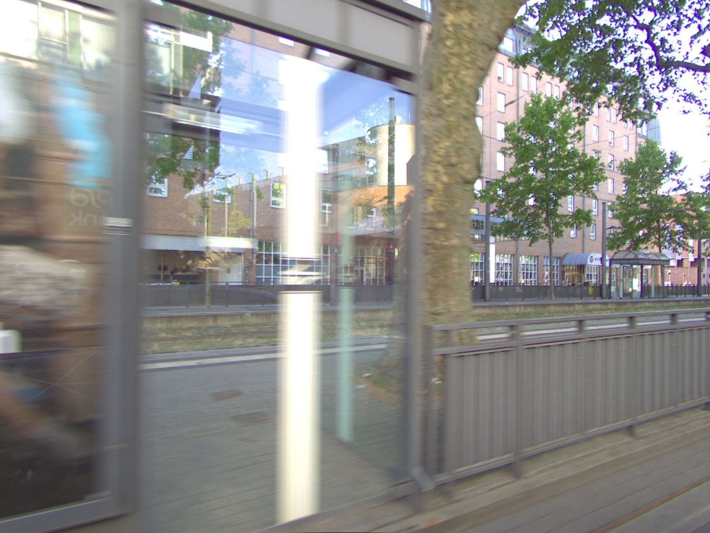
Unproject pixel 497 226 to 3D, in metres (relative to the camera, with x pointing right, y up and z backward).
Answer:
(9.20, 2.46, -28.41)

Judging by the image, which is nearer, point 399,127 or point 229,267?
point 399,127

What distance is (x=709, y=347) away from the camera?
14.4ft

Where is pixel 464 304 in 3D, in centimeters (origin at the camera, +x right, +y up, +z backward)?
(125, -42, -502)

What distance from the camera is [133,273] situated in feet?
5.38

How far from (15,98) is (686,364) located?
5.18 metres

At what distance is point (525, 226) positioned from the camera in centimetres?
2710

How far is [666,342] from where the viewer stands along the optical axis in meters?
3.90

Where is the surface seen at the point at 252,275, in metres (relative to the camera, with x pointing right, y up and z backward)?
(-6.84, -0.57, -28.95)

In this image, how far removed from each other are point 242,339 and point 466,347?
6256 millimetres

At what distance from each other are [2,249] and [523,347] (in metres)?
7.26

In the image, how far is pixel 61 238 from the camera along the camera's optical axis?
5.04 feet

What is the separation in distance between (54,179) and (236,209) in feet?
92.0

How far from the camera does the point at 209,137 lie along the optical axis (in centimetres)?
355

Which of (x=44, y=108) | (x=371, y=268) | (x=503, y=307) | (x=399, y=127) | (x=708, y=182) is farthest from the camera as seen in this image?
(x=708, y=182)

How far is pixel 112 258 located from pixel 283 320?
12.1 m

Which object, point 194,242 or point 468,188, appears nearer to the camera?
point 194,242

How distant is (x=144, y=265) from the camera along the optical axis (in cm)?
173

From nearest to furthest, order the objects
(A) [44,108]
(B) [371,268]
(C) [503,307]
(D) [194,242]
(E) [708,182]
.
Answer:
(A) [44,108] < (D) [194,242] < (C) [503,307] < (B) [371,268] < (E) [708,182]

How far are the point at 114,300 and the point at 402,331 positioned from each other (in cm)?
369

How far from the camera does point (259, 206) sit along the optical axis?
2933 centimetres

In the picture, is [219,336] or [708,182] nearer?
[219,336]

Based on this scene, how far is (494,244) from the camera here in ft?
138
